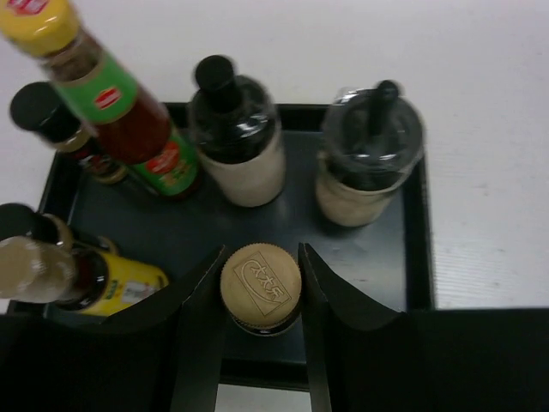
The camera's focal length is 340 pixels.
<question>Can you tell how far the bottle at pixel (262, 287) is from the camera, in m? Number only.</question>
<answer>0.108</answer>
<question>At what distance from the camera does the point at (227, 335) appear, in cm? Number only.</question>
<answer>27.9</answer>
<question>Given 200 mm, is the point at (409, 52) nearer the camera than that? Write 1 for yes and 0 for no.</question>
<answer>0</answer>
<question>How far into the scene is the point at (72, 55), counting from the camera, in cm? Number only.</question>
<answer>16.0</answer>
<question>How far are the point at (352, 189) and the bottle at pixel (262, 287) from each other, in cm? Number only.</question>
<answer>13.1</answer>
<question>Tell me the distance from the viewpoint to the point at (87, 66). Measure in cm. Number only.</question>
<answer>16.9</answer>
